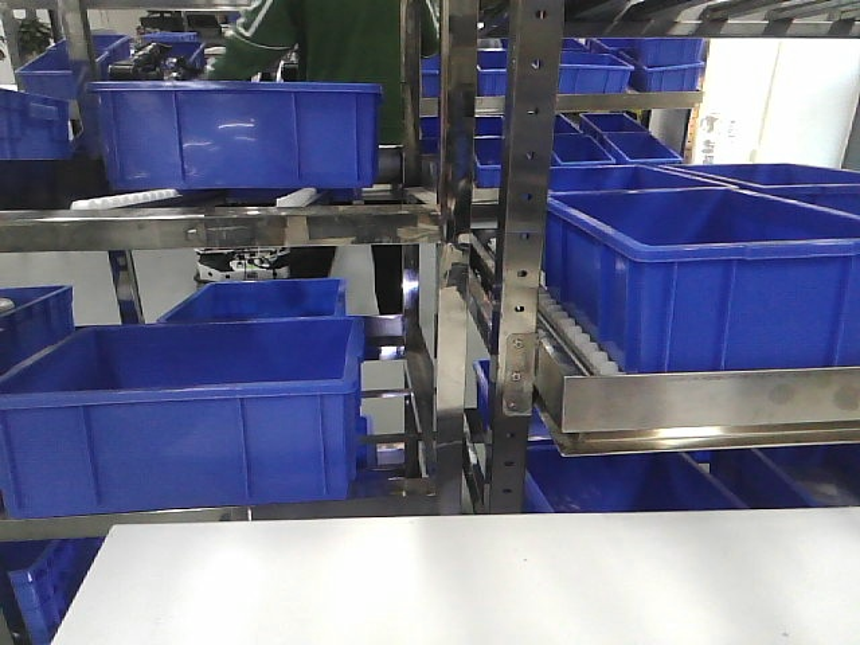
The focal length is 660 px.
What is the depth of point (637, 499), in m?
1.44
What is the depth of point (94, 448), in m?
0.85
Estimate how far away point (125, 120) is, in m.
1.09
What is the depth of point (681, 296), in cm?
74.8
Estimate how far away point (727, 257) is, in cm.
72.7
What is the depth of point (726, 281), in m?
0.75
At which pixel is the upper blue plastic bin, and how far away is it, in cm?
(155, 135), 111.4 cm
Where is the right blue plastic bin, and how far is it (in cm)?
(688, 278), 74.1 cm
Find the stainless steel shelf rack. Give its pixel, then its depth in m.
(587, 409), 0.758 m
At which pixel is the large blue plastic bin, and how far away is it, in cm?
(194, 413), 85.0 cm
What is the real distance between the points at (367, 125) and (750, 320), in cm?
69.1
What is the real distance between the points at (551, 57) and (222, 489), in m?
0.68
